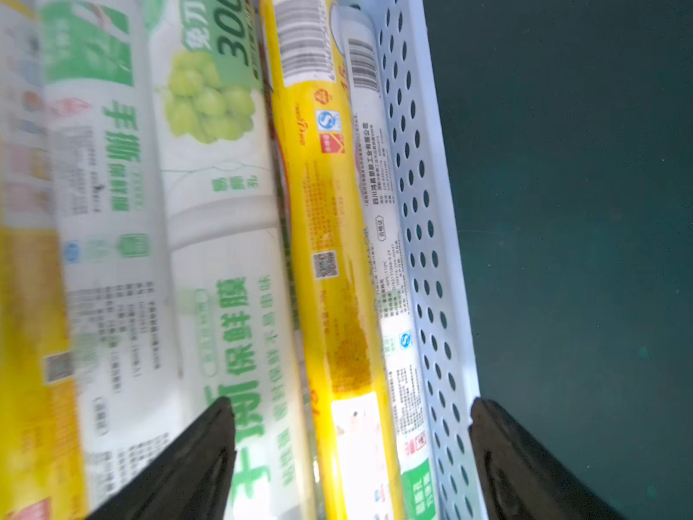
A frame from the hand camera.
Operator: between the spot at pixel x=436, y=336 and the spot at pixel x=479, y=92 which is further from camera
Robot: The spot at pixel x=479, y=92
Operator: Is the spot at pixel x=303, y=201 at a shallower depth than the spot at pixel x=663, y=231? (Y/N)
Robot: Y
Operator: distance camera the spot at pixel x=80, y=382
In centimetres, please.
Robot: Approximately 11.7 centimetres
Operator: Any idea how far the spot at pixel x=520, y=85 is from the spot at pixel x=80, y=382 (centimetres)?
Robot: Approximately 31.3 centimetres
Operator: What distance separates the spot at pixel x=261, y=218 from the camera (centimetres)?
Robot: Approximately 12.3 centimetres
